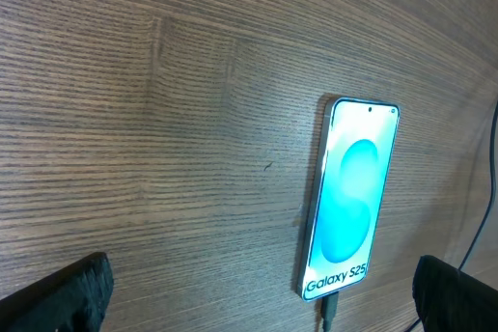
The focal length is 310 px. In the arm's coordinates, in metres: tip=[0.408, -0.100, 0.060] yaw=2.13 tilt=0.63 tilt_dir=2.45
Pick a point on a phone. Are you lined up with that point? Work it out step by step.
Phone: at (360, 121)
Going straight down, the gripper lands at: (179, 193)
Offset right in the image ~ 0.121 m
Offset up in the image ~ 0.028 m
Image right, in the arm's axes = (cos(yaw), sin(yaw)) = (cos(2.13), sin(2.13)) = (-0.531, 0.848)
Image up, in the arm's axes = (-sin(yaw), cos(yaw)) = (-0.848, -0.531)
Move = offset right * image right + offset up * image up = 0.121 * (-0.531, 0.848) + 0.028 * (-0.848, -0.531) = (-0.088, 0.088) m
New position = tip + move = (0.408, -0.100) + (-0.088, 0.088) = (0.320, -0.012) m
Distance to move = sqrt((-0.088)**2 + 0.088**2) = 0.124 m
Lined up (within 0.02 m)? 0.124 >= 0.02, so no
